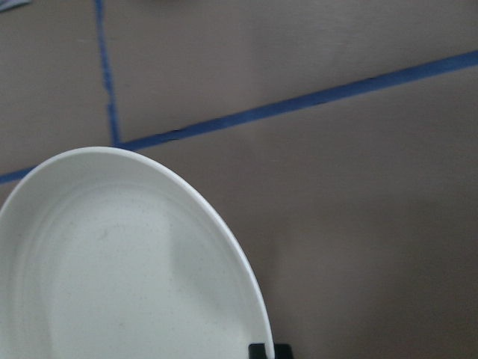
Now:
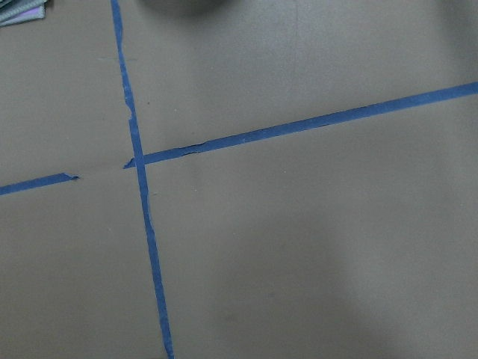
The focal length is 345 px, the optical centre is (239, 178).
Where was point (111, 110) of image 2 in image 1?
[90, 94]
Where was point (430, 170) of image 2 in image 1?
[458, 155]
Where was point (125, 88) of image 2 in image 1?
[103, 70]
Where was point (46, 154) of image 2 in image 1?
[27, 144]
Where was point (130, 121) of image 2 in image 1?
[108, 106]
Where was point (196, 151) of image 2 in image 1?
[174, 137]
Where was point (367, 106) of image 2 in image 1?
[374, 77]
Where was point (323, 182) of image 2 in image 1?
[319, 172]
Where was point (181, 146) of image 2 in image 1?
[159, 132]
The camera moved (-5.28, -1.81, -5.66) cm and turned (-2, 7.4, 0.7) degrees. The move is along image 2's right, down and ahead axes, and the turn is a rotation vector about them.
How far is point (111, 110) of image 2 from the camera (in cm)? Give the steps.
Match in image 1: (90, 94)
Lens distortion: small
Corrected for the turn = (90, 94) rotated by (2, -7.4, -0.7) degrees = (31, 77)
Disparity in x = 31 - 111 = -80 px
Pixels from centre = 31 - 239 = -208 px
Depth = (focal length * move right - pixels from centre * move ahead) / disparity = (345 * (-5.28) - (-208) * (-5.66)) / (-80) = (-1821.6 - 1177.28) / (-80) = -2998.88 / (-80) = 37.5 cm
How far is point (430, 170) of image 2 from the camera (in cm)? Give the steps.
Match in image 1: (458, 155)
Lens distortion: small
Corrected for the turn = (458, 155) rotated by (2, -7.4, -0.7) degrees = (400, 143)
Disparity in x = 400 - 430 = -30 px
Pixels from centre = 400 - 239 = 161 px
Depth = (focal length * move right - pixels from centre * move ahead) / disparity = (345 * (-5.28) - 161 * (-5.66)) / (-30) = (-1821.6 - (-911.26)) / (-30) = -910.34 / (-30) = 30.3 cm
